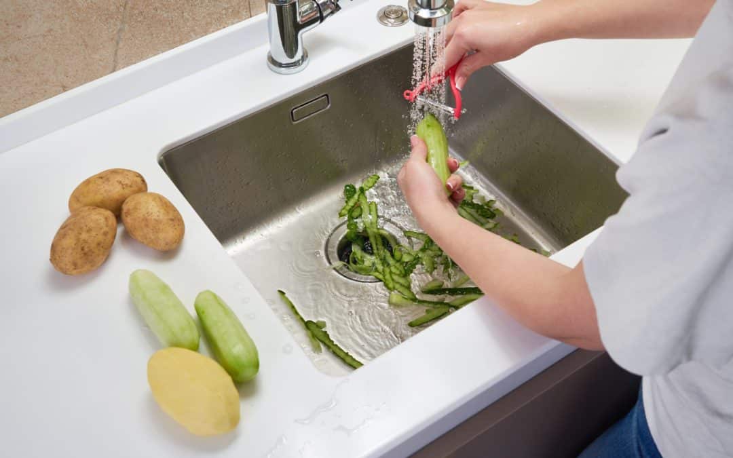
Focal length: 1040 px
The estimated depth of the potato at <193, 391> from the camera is 1018 millimetres.
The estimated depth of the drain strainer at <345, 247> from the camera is 1499 millimetres.
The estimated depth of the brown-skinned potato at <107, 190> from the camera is 1184 millimetres.
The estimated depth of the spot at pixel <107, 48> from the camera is 1357 millimetres.
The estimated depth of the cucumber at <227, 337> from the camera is 1073 millimetres.
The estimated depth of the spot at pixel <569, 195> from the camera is 1437 millimetres.
